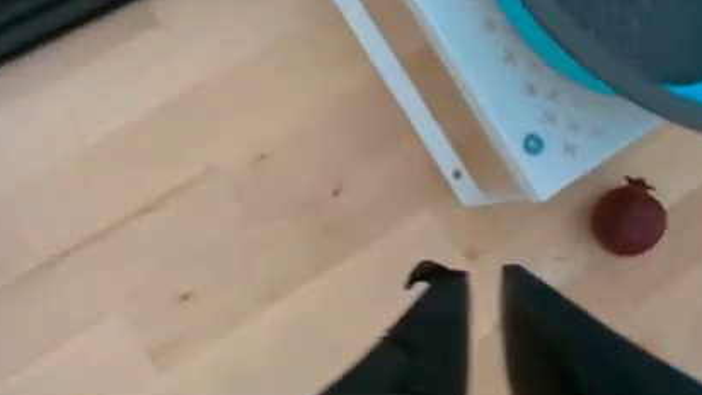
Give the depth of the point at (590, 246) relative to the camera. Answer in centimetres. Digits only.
36.8
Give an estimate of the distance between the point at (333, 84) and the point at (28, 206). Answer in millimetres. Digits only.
196
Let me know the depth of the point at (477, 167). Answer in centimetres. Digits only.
36.8
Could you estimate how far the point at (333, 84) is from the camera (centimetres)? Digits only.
36.7
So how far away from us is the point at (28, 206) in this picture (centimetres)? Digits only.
35.6
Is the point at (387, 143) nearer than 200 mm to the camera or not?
no
